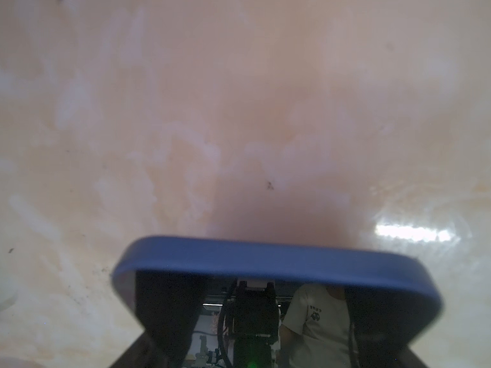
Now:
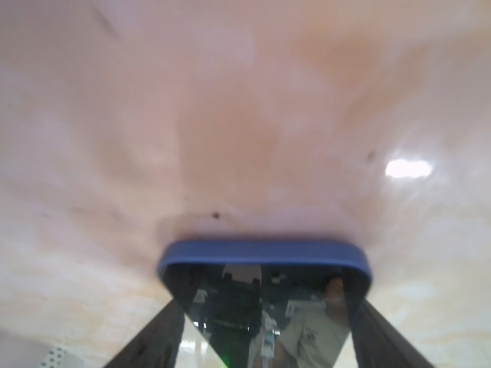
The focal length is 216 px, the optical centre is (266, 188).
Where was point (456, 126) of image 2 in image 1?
[477, 247]
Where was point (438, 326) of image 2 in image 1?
out of view
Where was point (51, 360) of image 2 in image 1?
out of view
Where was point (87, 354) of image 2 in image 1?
out of view
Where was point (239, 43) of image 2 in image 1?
[342, 199]
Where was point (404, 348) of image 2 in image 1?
on the gripper
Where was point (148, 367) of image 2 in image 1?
on the gripper
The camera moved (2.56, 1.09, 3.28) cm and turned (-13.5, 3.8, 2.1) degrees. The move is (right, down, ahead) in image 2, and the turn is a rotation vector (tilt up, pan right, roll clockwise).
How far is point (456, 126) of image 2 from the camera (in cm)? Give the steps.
Match in image 1: (477, 247)
Lens distortion: small
Without the rotation = (477, 247) rotated by (13.5, -3.8, -2.1) degrees = (446, 186)
Parallax in y = 186 - 126 = 60 px
Pixels from centre = 186 - 188 = -2 px
Depth = (focal length · move down - pixels from centre · move ahead) / parallax = (216 · 1.09 - (-2) · 3.28) / 60 = (235.44 - (-6.56)) / 60 = 242 / 60 = 4.0 cm
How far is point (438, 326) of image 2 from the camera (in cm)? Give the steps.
Match in image 1: out of view, so can't triangulate
Estimated depth ≈ 10.8 cm
